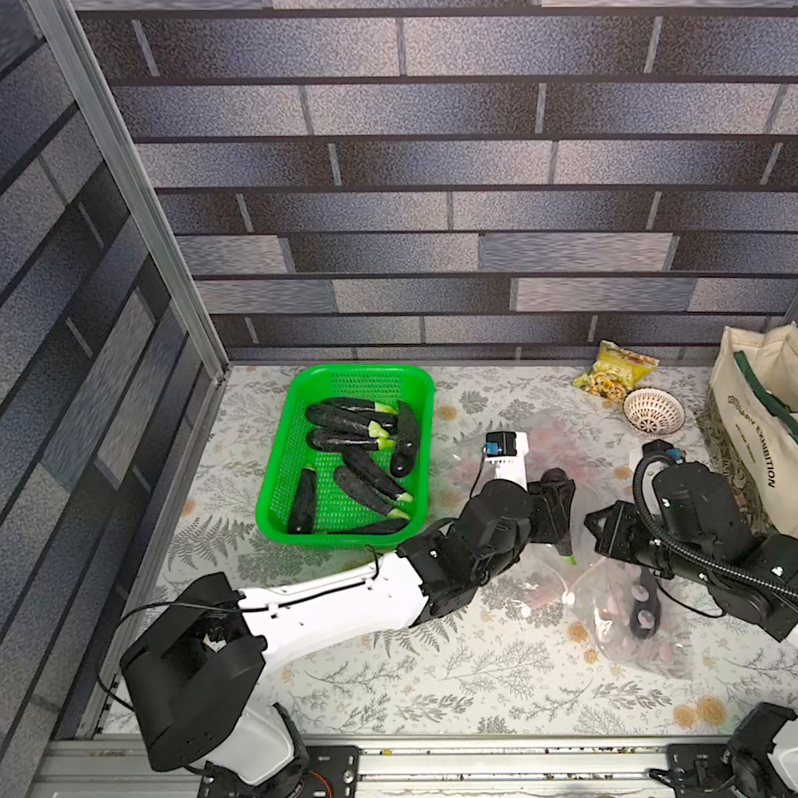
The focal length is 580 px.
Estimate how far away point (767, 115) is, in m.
0.89
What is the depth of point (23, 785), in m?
0.73
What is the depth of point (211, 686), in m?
0.43
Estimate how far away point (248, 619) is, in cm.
45.6
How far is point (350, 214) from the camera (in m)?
1.01
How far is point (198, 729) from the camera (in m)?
0.43
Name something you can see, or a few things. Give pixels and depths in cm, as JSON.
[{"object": "clear pink-dotted zip-top bag", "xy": [630, 612], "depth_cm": 84.9}, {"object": "long eggplant lower stem", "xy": [321, 438], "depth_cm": 105.8}, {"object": "eggplant middle with stem", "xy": [646, 611], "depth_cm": 84.2}, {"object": "yellow snack packet", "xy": [615, 371], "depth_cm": 116.4}, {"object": "green plastic basket", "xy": [351, 465], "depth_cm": 103.3}, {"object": "small patterned bowl", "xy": [651, 409], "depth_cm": 113.3}]
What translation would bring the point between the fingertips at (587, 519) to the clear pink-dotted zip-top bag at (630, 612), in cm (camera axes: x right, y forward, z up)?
8.1, 9.3, -15.3
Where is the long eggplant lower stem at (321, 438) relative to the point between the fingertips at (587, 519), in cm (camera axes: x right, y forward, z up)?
-42.3, 30.2, 9.5
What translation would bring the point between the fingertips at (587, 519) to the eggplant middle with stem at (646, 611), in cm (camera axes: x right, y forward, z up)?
10.3, 8.7, -14.9
